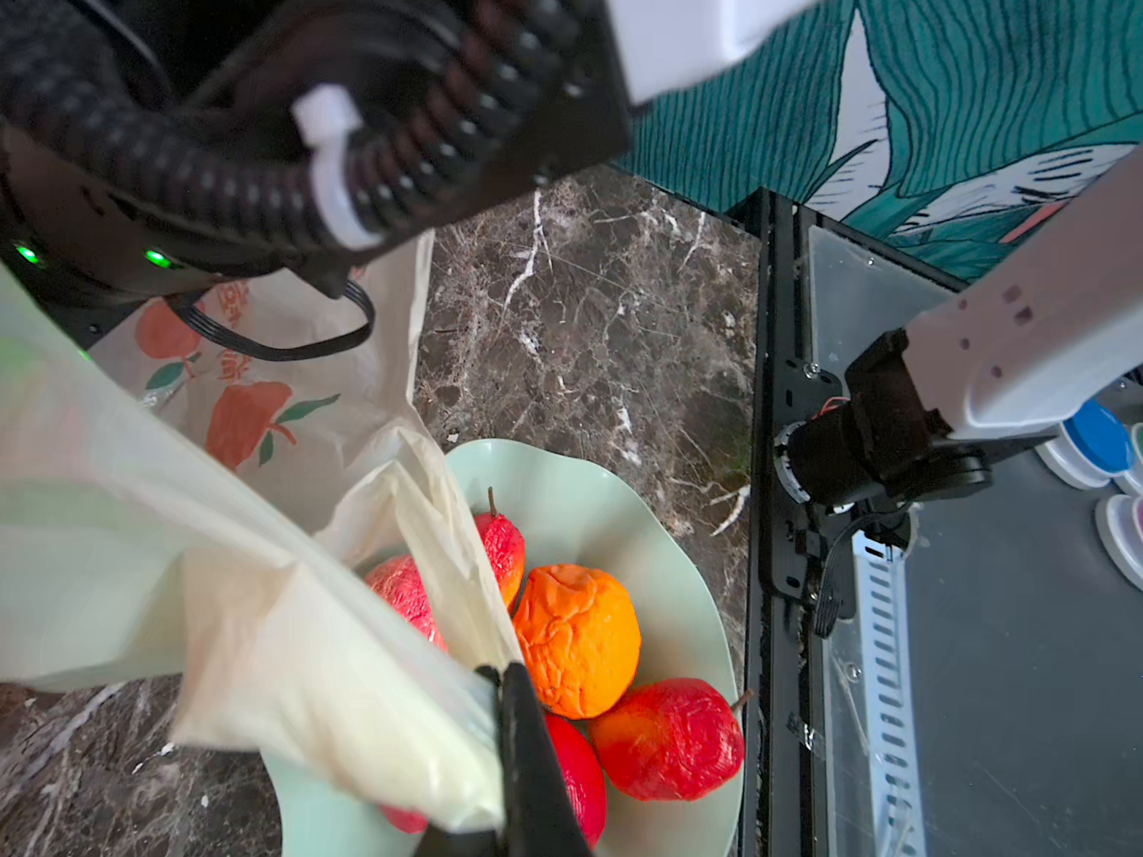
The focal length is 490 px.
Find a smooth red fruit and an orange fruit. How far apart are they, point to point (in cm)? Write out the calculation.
Smooth red fruit: pixel (667, 742), depth ≈ 21.7 cm
Orange fruit: pixel (575, 618), depth ≈ 23.9 cm
Difference across the image ≈ 5.7 cm
Depth difference = 23.9 − 21.7 = 2.2 cm
Distance = √(difference across the image² + depth difference²) = √(5.7² + 2.2²) = 6.1 cm
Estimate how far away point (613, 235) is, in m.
0.45
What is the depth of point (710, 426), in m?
0.39
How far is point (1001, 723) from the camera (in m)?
0.35
